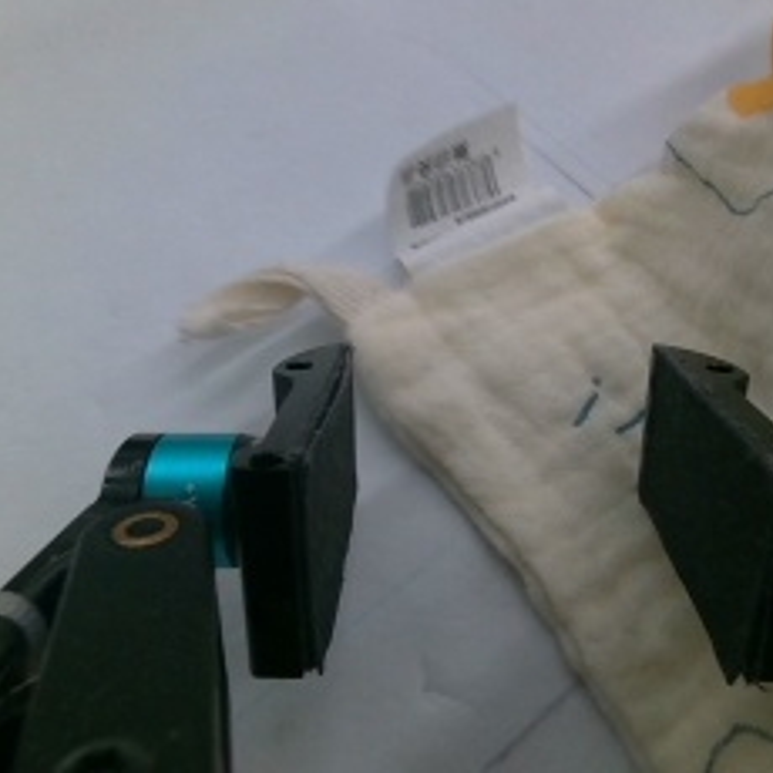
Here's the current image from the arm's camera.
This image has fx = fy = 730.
required jaw opening for the small white label at column 462, row 196: 3 centimeters
camera range to the small white label at column 462, row 196: 13 centimeters
